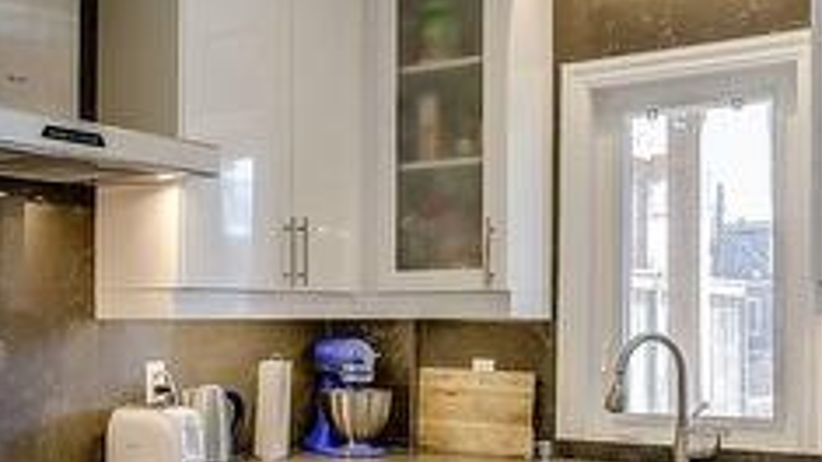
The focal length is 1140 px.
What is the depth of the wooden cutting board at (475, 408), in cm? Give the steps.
Edges: (415, 411), (536, 411)
Real size ≈ 36.0 cm
Size in the image = 536 - 415 = 121 px
Depth = focal length × real size / size in the image = 1140 × 36.0 / 121 = 339.2 cm
